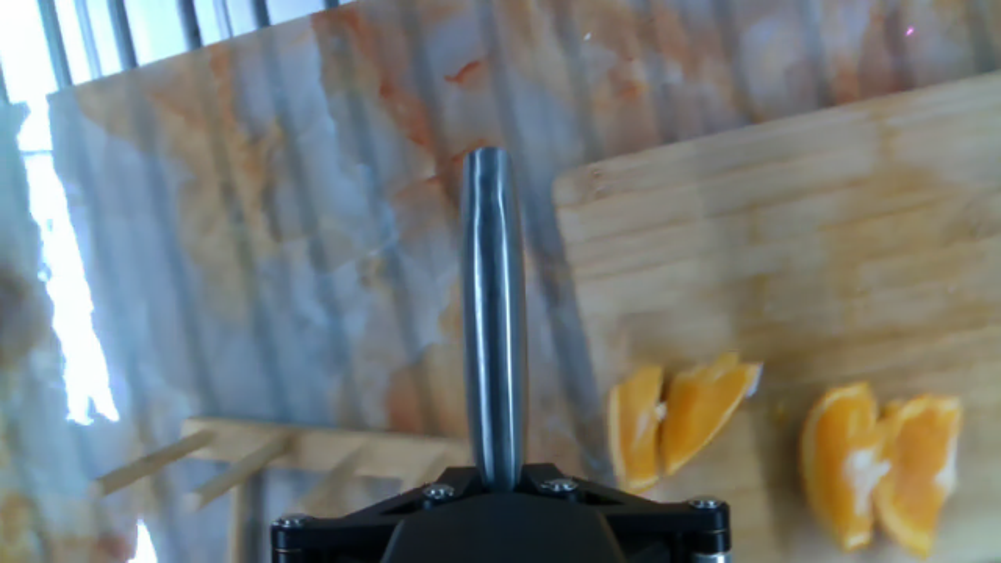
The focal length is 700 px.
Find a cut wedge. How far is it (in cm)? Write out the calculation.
Position in the image: (842, 463)
Endpoints: (803, 475), (885, 461)
Span in pixels = √((885 − 803)² + (475 − 461)²) = 83 px
Actual span ≈ 3.8 cm
Depth = focal length × actual span ÷ span in pixels = 700 × 3.8 ÷ 83 = 32.0 cm
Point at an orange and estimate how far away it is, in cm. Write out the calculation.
Position in the image: (923, 423)
Endpoints: (890, 471), (955, 479)
Span in pixels = √((955 − 890)² + (479 − 471)²) = 65 px
Actual span ≈ 3.1 cm
Depth = focal length × actual span ÷ span in pixels = 700 × 3.1 ÷ 65 = 33.4 cm
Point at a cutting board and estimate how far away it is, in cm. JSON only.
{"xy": [787, 241], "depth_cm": 35.4}
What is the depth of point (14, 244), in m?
0.410
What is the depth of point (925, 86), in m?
0.361
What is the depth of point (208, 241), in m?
0.399
